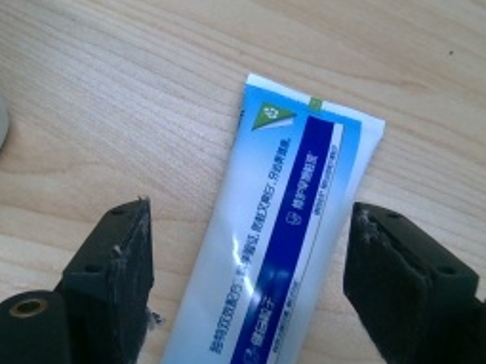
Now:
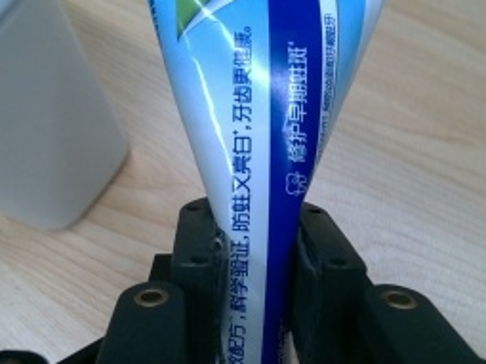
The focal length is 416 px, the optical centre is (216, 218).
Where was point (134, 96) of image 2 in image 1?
[10, 48]
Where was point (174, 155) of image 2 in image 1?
[75, 125]
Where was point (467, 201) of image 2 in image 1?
[428, 154]
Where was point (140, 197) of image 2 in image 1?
[34, 184]
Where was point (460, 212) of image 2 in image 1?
[421, 168]
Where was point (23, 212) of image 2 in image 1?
out of view
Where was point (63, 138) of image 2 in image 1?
out of view
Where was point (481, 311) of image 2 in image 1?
hidden
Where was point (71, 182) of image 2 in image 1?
out of view
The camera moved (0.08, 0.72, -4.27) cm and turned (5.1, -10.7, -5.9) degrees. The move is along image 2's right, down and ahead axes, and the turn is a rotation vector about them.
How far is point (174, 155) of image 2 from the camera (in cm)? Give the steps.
Same point in image 1: (75, 125)
Lens distortion: small
With the camera's turn undone = (75, 125) rotated by (-5.1, 10.7, 5.9) degrees = (167, 157)
Disparity in x = 167 - 174 = -7 px, too small to triangulate
Depth ≈ 22.0 cm
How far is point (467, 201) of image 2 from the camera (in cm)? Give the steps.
Same point in image 1: (428, 154)
Lens distortion: small
With the camera's turn undone = (428, 154) rotated by (-5.1, 10.7, 5.9) degrees = (540, 215)
Disparity in x = 540 - 467 = 73 px
Pixels from centre = 540 - 216 = 324 px
Depth = (focal length × move right - pixels from centre × move ahead) / disparity = (416 × 0.08 - 324 × (-4.27)) / 73 = (33.28 - (-1383.48)) / 73 = 1416.76 / 73 = 19.4 cm
